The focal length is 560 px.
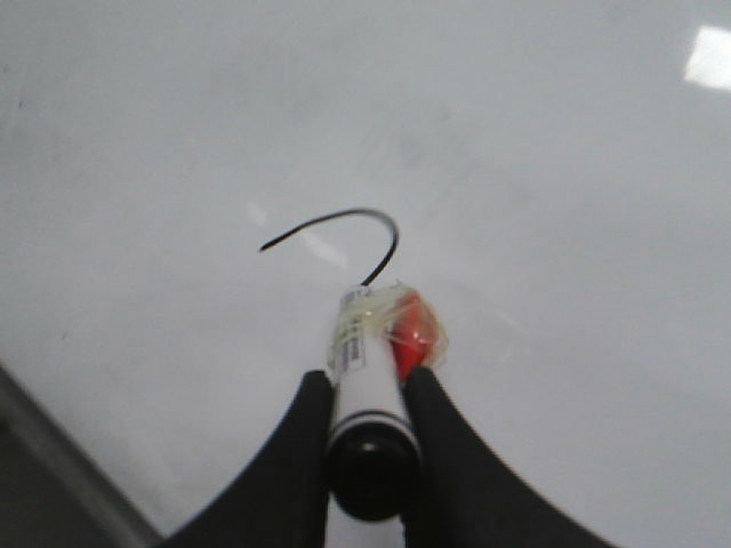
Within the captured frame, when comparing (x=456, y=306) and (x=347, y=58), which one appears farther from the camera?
(x=347, y=58)

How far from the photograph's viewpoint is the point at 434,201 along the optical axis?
21.1 cm

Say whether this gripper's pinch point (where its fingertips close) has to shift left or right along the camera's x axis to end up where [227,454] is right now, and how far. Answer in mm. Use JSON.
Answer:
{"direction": "left", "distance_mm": 59}

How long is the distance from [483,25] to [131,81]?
178 mm

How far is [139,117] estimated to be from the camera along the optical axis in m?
0.278

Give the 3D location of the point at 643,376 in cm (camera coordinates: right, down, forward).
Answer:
(8.5, 3.5, 17.5)

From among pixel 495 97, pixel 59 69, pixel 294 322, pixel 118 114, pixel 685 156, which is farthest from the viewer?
pixel 59 69

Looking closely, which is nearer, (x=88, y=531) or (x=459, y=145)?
(x=459, y=145)

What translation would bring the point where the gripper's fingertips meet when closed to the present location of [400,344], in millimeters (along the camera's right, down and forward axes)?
(7, -11, 24)

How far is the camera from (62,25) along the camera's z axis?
31.2cm

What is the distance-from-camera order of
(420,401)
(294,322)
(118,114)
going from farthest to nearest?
1. (118,114)
2. (294,322)
3. (420,401)

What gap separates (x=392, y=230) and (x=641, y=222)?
0.086 m

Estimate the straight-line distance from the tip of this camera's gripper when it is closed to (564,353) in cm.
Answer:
9.3

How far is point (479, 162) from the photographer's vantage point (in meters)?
0.206

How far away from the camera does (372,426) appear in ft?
0.282

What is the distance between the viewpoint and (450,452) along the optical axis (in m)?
0.082

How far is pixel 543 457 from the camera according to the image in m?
0.183

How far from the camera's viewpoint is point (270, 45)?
0.831ft

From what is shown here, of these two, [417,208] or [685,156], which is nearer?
[685,156]

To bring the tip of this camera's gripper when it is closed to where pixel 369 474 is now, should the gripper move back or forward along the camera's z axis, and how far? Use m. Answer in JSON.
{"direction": "back", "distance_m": 0.035}

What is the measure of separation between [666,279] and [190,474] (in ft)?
0.649

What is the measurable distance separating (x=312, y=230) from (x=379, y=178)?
0.116 ft

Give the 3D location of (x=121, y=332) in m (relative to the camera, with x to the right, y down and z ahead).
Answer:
(-0.116, 0.033, 0.263)

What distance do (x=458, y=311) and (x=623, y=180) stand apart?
7.0cm

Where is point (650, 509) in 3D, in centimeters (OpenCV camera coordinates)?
(8.4, 7.4, 16.9)

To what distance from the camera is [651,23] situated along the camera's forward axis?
0.189 metres
